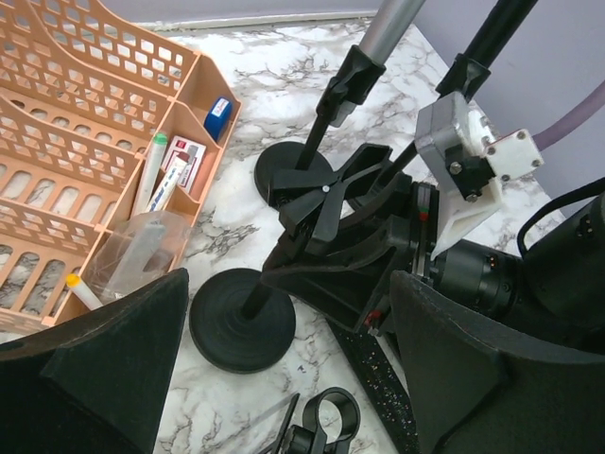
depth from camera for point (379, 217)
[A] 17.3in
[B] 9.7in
[B] 9.7in
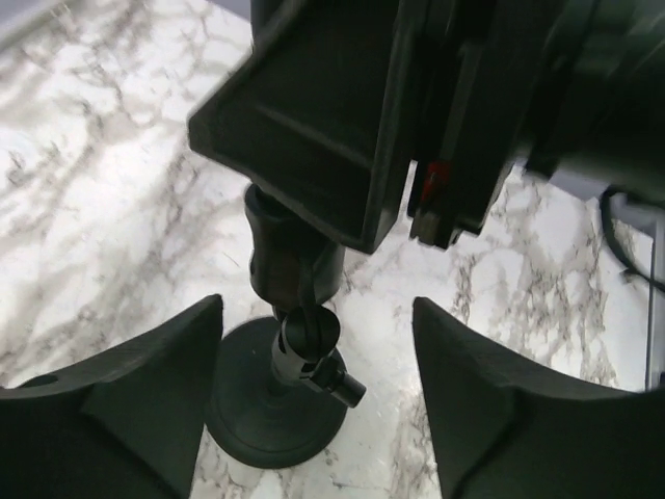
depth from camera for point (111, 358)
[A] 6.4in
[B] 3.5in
[B] 3.5in
